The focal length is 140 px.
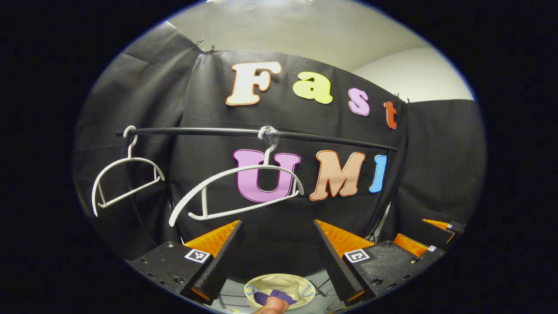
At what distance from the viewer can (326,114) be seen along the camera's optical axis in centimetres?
38.5

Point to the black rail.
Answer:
(331, 140)

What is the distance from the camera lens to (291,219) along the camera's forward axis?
0.416m

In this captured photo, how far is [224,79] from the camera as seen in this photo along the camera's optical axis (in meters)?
0.359

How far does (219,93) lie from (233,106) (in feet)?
0.230

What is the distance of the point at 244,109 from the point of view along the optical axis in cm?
37.0

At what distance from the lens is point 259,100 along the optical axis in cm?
36.9

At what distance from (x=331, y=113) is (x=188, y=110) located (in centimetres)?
44.7

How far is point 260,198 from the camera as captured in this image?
1.277 ft

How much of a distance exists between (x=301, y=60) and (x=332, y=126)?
0.299 m

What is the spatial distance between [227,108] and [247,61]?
226 millimetres

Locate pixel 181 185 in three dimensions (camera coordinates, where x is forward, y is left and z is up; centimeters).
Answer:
(36.4, 31.3, -9.4)

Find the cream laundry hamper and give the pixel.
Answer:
(279, 281)

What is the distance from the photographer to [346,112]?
0.410m

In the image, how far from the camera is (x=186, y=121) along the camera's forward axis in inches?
13.73

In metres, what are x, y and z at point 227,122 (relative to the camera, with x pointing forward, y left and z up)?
(0.360, 0.144, 0.117)
